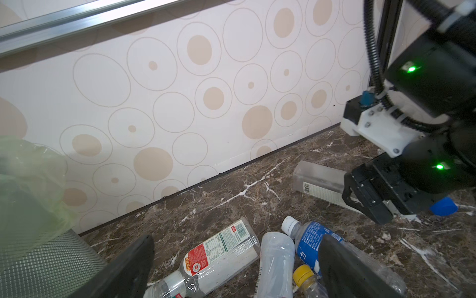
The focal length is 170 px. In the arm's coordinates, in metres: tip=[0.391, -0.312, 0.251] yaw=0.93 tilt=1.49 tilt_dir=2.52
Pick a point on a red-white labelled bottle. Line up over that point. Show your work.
Red-white labelled bottle: at (219, 252)
Spot straight below the gripper: below the picture
Error right in the picture ≈ -0.071 m
Error up in the picture ≈ 0.098 m
Picture right, in the arm's axes = (cos(yaw), sin(yaw)) = (cos(0.93), sin(0.93)) = (0.598, 0.802)
Picture up, in the arm's axes = (-sin(yaw), cos(yaw)) = (-0.802, 0.598)
Move = error right × picture right + error up × picture up = -0.071 × (0.598, 0.802) + 0.098 × (-0.802, 0.598) = (-0.121, 0.002) m
New position = tip + move = (0.391, -0.312) + (-0.121, 0.002) = (0.270, -0.310) m
Distance to move = √((-0.121)² + 0.002²) = 0.121 m
Lined up to begin with (within 0.02 m)? 0.121 ≥ 0.02, so no
